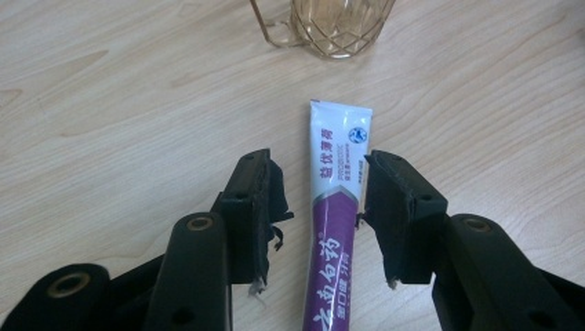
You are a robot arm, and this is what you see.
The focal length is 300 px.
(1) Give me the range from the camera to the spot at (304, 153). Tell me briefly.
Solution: From the lens, the spot at (304, 153) is about 218 mm away.
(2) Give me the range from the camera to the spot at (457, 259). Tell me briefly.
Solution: From the lens, the spot at (457, 259) is about 64 mm away.
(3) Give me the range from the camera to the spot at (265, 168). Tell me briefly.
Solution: From the lens, the spot at (265, 168) is about 99 mm away.
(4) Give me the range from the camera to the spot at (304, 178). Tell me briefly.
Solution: From the lens, the spot at (304, 178) is about 214 mm away.
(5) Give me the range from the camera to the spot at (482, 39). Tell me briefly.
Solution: From the lens, the spot at (482, 39) is about 236 mm away.
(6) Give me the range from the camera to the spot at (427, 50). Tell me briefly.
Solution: From the lens, the spot at (427, 50) is about 234 mm away.
